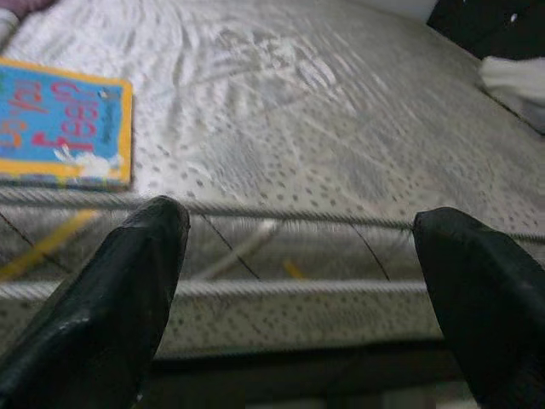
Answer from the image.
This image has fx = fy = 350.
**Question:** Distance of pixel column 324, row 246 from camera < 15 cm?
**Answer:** No

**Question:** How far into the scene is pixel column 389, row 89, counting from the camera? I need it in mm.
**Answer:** Around 706 mm

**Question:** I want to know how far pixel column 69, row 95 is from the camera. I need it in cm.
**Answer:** Around 34.4 cm

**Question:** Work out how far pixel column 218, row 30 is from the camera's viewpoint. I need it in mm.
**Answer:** Around 660 mm

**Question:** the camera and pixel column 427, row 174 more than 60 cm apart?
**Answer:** No

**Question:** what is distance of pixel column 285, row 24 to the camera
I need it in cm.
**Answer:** Around 83.9 cm

